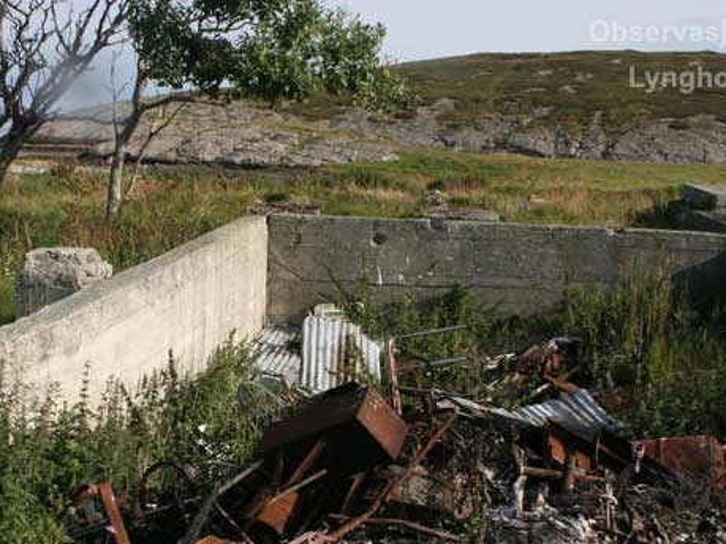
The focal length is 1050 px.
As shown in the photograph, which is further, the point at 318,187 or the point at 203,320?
the point at 318,187

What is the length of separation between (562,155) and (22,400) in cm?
5149

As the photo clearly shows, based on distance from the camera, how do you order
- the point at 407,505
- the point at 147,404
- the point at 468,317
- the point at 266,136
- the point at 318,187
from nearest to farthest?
the point at 407,505 < the point at 147,404 < the point at 468,317 < the point at 318,187 < the point at 266,136

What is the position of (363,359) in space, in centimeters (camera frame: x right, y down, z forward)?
(0, 73, 876)

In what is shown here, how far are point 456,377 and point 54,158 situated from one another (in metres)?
32.4

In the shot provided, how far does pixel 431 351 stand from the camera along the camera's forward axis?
9.76 meters

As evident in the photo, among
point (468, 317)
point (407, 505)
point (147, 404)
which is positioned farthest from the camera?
point (468, 317)

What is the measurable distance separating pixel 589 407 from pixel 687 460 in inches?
50.0

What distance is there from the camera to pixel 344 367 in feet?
29.2

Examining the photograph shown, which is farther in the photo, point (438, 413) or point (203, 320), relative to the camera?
point (203, 320)

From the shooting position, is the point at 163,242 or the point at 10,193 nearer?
the point at 163,242

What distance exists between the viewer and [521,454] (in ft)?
20.6

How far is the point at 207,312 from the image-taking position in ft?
28.5

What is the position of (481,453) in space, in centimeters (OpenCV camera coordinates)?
(62, 96, 562)

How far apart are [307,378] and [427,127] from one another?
181 ft

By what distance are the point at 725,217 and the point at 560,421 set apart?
827 centimetres

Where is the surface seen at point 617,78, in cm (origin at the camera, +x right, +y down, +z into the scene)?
(1852, -1416, 8150)

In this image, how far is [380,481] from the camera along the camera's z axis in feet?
17.8

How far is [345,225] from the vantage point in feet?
36.3

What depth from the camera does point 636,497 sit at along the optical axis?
19.6 ft

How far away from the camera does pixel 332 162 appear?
3767 cm

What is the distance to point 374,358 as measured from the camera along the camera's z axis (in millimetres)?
9173

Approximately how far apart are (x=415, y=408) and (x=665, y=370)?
254 cm
